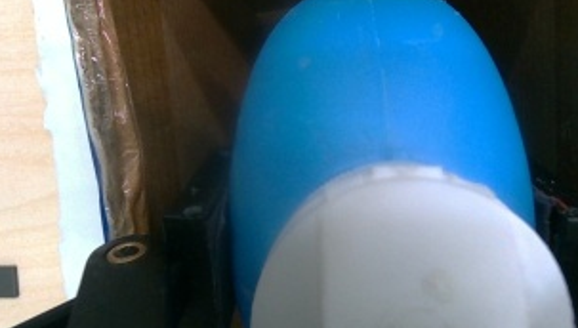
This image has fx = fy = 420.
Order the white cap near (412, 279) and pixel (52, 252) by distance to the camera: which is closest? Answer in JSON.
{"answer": "white cap near (412, 279)"}

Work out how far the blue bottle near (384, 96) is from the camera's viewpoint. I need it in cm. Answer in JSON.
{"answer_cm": 6.5}

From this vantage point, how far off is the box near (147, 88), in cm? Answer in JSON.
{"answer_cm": 7.5}

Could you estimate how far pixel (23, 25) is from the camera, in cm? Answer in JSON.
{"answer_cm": 26.1}

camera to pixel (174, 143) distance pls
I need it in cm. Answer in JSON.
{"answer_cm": 8.5}

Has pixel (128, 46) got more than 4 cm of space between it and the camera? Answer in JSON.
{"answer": true}

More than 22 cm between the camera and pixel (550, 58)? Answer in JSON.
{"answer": false}

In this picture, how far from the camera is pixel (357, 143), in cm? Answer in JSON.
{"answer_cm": 6.3}

